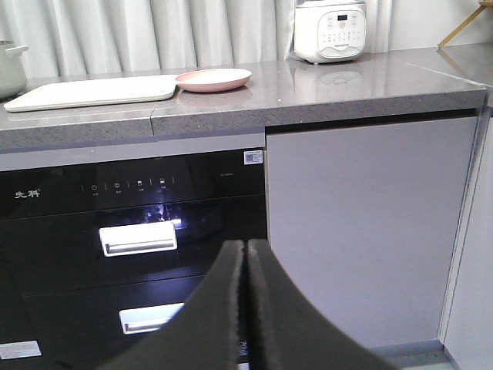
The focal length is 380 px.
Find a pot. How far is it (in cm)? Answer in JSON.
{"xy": [12, 76], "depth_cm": 97.2}
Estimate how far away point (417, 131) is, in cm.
82.7
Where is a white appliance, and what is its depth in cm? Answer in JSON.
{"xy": [329, 26], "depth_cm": 113.4}
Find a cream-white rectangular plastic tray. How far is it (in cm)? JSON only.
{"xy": [86, 92], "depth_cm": 99.6}
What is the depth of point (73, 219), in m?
0.84
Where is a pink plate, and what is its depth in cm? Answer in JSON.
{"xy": [201, 82], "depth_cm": 96.4}
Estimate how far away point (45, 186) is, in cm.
80.7
